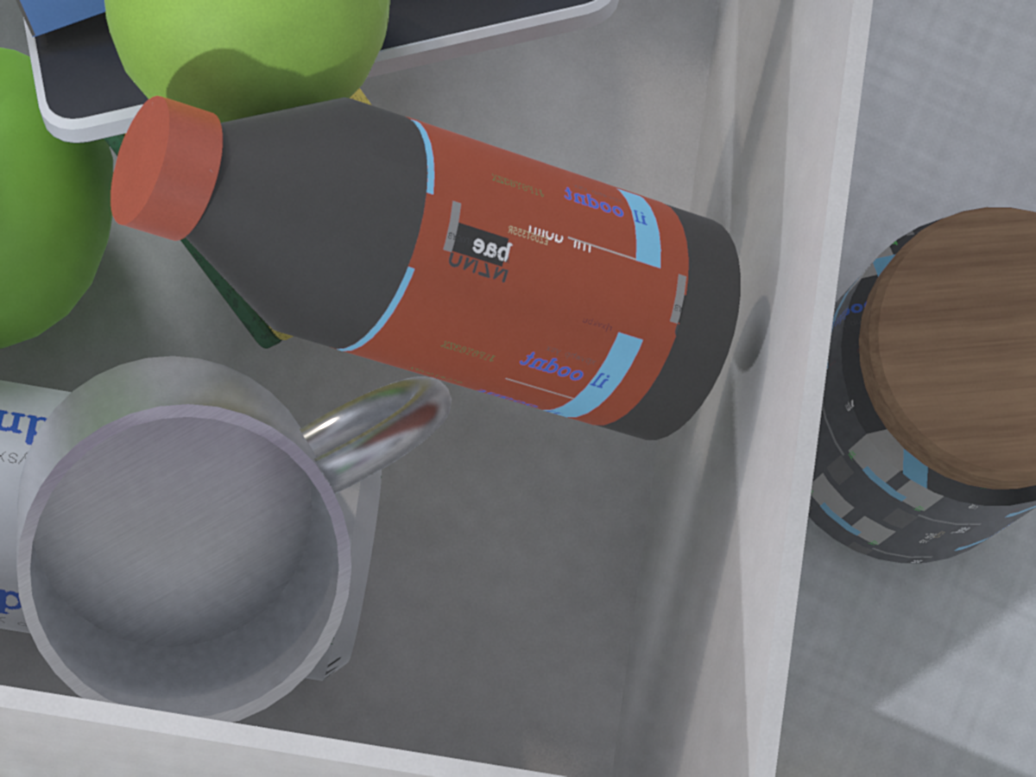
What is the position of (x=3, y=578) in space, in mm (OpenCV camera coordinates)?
(-134, 49, 843)

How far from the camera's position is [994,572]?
939mm

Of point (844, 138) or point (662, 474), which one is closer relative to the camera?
point (844, 138)

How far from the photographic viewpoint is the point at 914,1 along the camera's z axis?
97.5 centimetres

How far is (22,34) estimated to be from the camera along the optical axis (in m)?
0.934

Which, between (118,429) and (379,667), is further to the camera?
(379,667)

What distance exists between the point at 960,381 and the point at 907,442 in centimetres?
2.1

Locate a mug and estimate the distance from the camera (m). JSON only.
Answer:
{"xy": [197, 532], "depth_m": 0.836}

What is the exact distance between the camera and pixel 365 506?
0.854 m

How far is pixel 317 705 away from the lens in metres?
0.902

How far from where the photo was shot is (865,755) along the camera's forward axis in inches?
36.31

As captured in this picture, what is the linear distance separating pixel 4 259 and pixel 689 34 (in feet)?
0.753

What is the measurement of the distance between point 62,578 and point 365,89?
19.1cm

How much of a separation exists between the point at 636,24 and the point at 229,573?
0.740 feet

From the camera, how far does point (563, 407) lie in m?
0.762

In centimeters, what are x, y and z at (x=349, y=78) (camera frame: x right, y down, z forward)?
(-3.9, -7.2, 75.1)

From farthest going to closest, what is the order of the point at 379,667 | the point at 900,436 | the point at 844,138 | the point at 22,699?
the point at 379,667 > the point at 900,436 > the point at 844,138 > the point at 22,699

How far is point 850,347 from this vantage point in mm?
846
